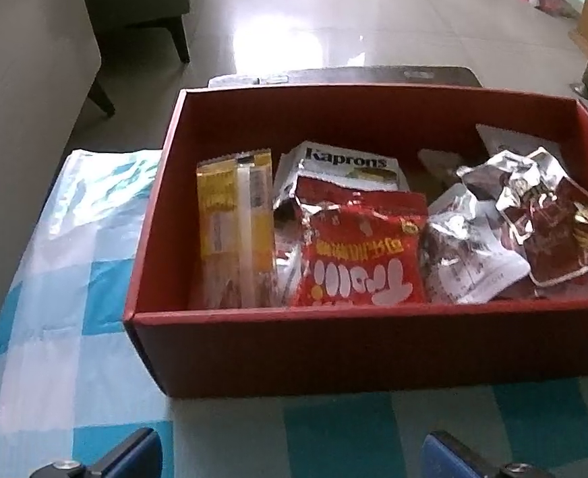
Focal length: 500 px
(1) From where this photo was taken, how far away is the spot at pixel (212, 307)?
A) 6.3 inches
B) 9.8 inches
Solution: B) 9.8 inches
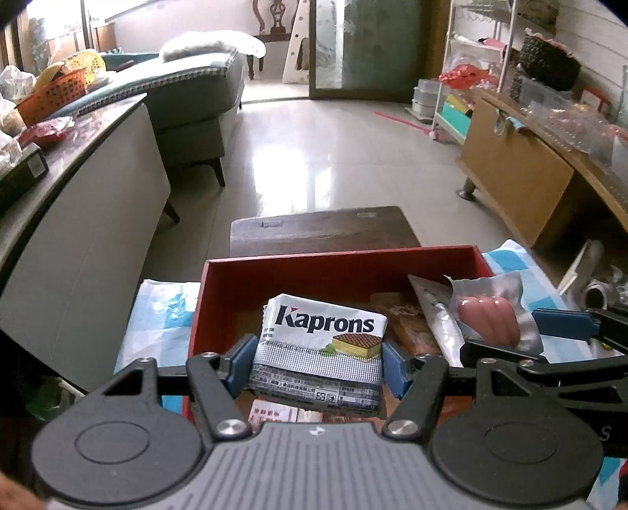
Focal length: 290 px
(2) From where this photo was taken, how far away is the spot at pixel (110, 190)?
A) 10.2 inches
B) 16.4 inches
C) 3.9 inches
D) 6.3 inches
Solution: B) 16.4 inches
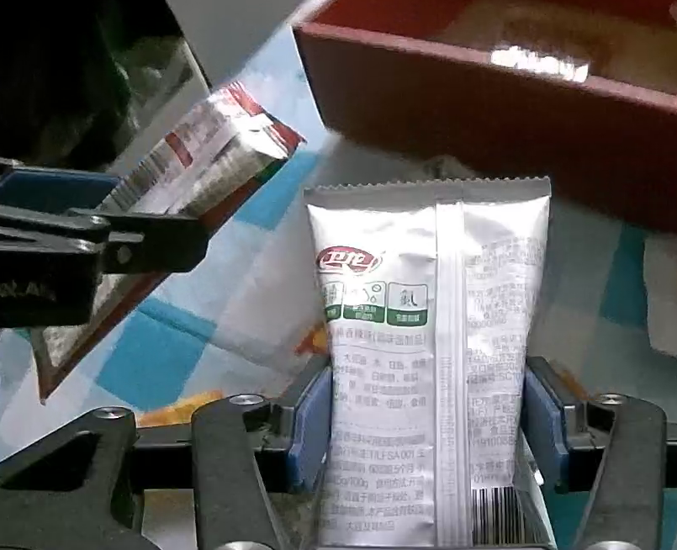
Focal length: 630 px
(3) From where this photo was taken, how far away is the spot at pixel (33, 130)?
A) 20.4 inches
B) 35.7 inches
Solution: A) 20.4 inches
